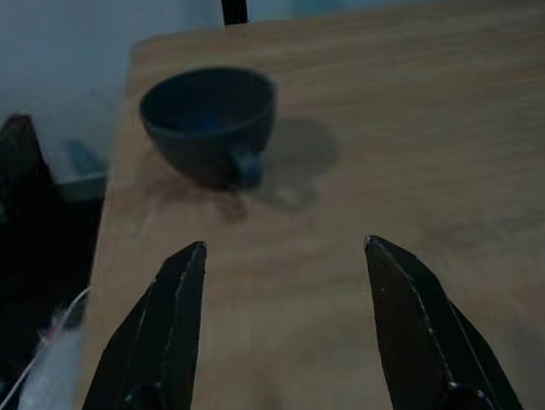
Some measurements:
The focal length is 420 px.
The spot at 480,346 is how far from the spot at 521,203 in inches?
9.6 in
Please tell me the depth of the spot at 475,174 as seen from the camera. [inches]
12.1 in
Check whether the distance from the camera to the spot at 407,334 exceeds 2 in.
yes
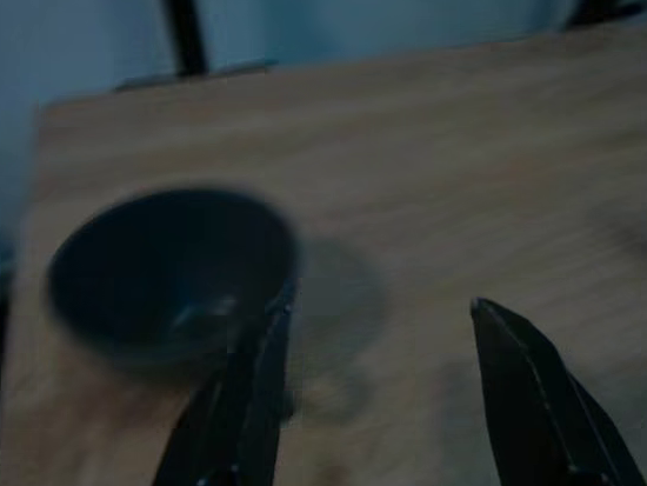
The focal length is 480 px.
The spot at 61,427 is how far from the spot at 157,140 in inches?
9.4 in
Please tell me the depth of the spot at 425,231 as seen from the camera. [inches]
11.8 in
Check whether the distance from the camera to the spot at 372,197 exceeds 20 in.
no
